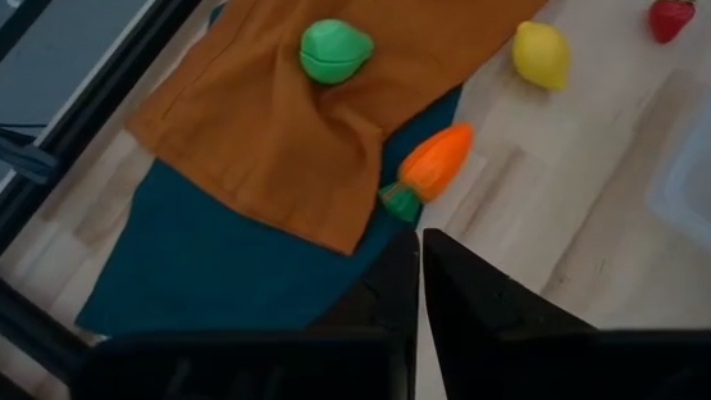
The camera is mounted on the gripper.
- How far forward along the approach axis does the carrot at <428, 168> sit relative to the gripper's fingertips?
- ~0.201 meters.
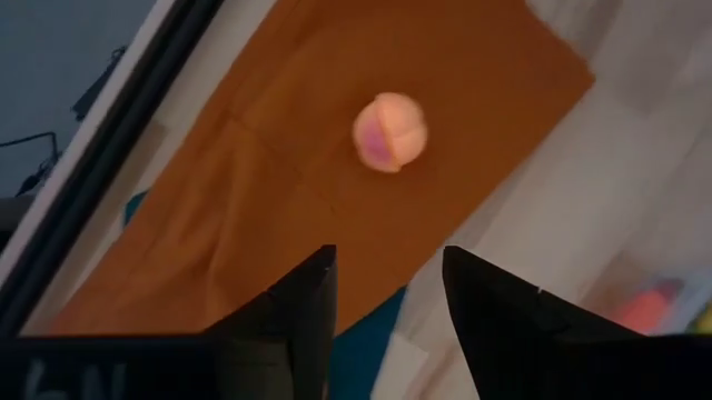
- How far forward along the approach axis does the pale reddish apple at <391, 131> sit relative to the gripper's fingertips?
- ~0.149 meters.
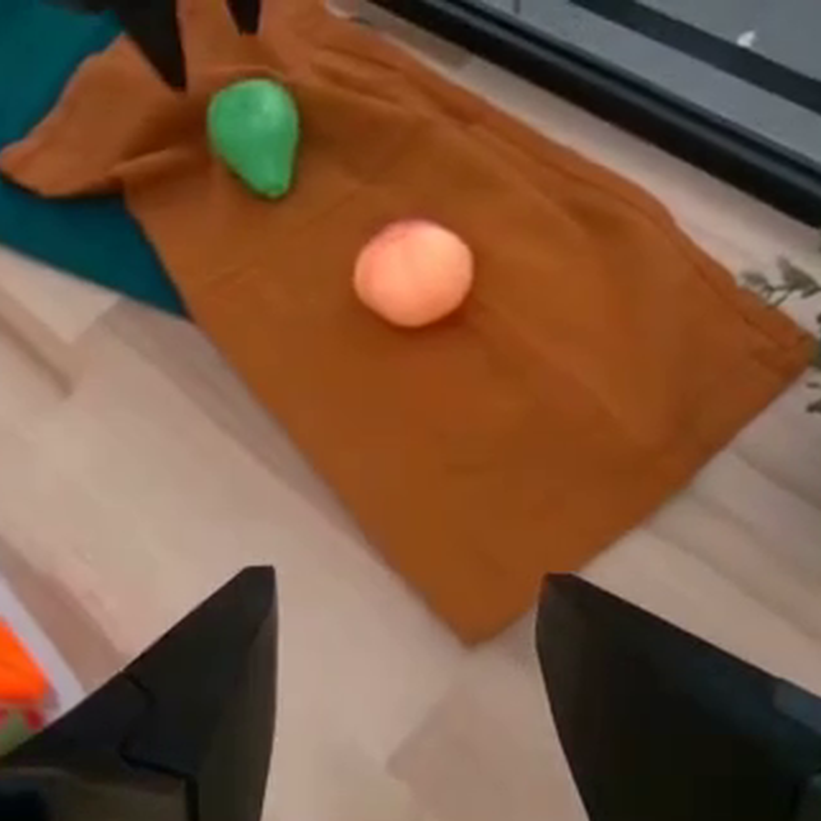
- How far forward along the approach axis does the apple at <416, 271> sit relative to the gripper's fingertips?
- ~0.300 meters.
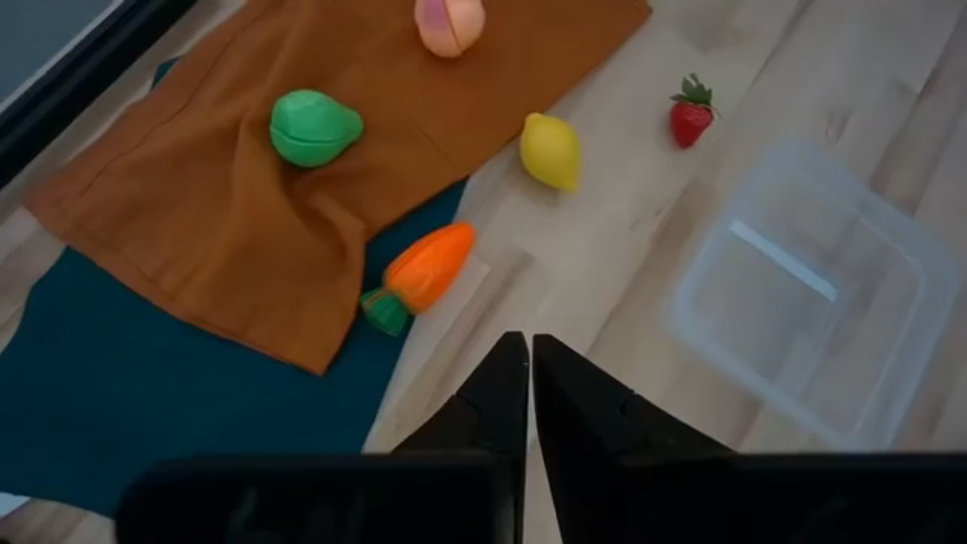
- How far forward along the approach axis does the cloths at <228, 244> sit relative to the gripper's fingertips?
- ~0.204 meters.
